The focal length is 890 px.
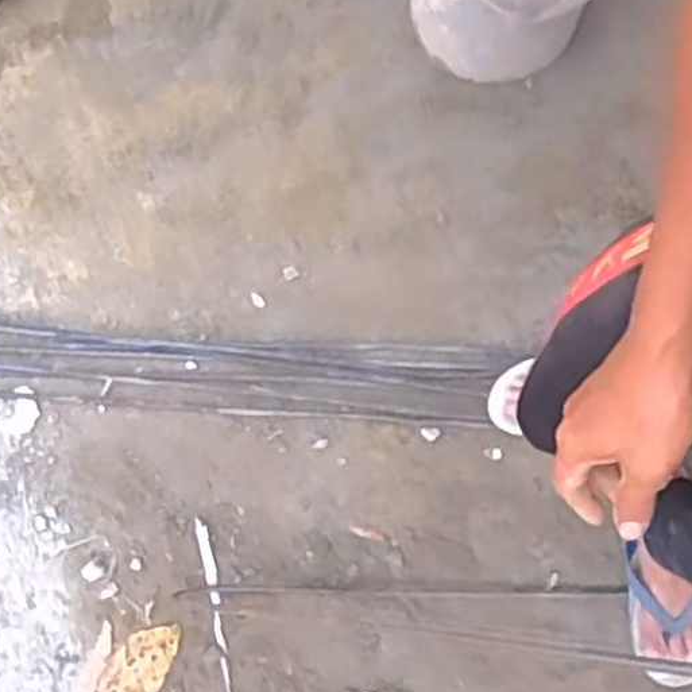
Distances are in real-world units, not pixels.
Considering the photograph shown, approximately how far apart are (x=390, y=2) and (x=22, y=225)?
774mm

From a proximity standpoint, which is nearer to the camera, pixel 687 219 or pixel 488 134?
pixel 687 219

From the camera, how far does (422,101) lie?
58.66 inches

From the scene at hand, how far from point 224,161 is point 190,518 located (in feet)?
1.996

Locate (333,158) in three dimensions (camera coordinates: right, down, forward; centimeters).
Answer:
(-2.2, -31.4, 149.1)

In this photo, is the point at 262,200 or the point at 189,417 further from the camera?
the point at 262,200

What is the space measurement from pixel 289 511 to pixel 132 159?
2.168ft

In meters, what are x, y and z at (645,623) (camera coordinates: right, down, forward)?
(0.392, 0.364, 1.173)

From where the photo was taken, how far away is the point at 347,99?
4.922 feet

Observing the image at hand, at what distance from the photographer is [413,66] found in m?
1.489

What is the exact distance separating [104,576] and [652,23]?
1.197 meters

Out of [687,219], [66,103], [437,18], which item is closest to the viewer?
[687,219]

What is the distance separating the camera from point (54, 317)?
1402 mm

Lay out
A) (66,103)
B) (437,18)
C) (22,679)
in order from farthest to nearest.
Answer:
(66,103) > (437,18) > (22,679)

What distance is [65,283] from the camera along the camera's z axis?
55.72 inches

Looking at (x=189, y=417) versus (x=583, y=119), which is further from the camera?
(x=583, y=119)

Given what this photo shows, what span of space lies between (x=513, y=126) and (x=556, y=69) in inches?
4.33

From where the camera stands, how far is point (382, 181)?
148.5 cm

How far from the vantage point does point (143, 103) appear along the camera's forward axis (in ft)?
5.096

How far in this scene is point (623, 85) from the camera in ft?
4.772

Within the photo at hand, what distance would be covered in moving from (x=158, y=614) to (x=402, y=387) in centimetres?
47.3

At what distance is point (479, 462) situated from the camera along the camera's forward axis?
1.265 metres

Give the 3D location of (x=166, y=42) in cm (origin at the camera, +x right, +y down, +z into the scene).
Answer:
(-32.5, -54.9, 159.9)
